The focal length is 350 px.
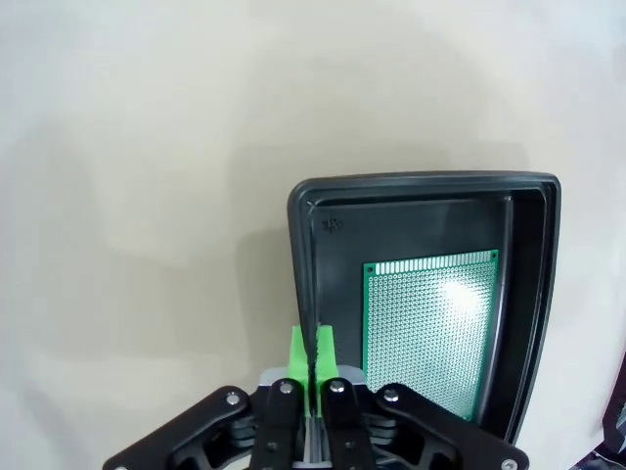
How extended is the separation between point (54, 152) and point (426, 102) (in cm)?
17.8

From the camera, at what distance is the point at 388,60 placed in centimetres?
15.2

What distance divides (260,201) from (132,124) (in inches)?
2.60

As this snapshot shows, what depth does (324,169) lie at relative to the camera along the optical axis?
0.507 feet

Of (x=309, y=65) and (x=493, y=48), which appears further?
(x=493, y=48)

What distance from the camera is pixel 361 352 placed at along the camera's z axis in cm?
16.4

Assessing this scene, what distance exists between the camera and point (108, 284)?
140 millimetres

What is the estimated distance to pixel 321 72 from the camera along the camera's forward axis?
0.480 feet

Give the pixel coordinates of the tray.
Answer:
(304,255)

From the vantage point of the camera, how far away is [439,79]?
0.16 metres

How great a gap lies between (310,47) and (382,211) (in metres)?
0.08

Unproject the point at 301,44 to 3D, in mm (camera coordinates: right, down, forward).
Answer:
(-5, -87, 142)

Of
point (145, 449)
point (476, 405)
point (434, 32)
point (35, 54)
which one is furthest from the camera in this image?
point (476, 405)

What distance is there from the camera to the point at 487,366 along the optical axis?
180 mm

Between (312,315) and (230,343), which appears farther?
(230,343)

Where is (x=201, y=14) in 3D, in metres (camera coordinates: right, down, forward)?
(-0.050, -0.100, 0.129)

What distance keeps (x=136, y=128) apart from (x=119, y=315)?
0.08 meters

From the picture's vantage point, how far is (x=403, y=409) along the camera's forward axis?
9.3 centimetres
